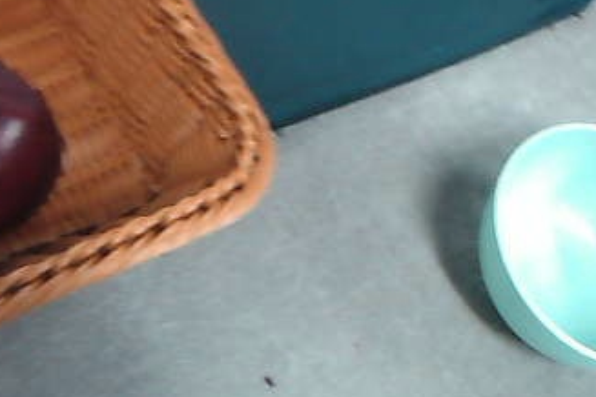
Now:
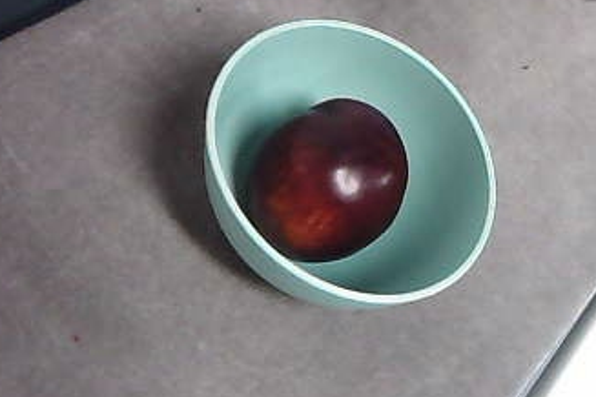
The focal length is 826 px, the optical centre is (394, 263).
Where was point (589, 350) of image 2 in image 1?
out of view
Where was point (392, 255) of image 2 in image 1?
out of view
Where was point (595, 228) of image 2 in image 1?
out of view
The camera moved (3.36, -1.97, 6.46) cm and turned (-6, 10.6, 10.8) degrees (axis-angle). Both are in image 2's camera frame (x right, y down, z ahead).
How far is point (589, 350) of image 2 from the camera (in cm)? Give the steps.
Same point in image 1: out of view, so can't triangulate
Estimated depth: about 40.3 cm
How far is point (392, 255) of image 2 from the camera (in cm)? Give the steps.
Same point in image 1: out of view, so can't triangulate
Estimated depth: about 35.4 cm
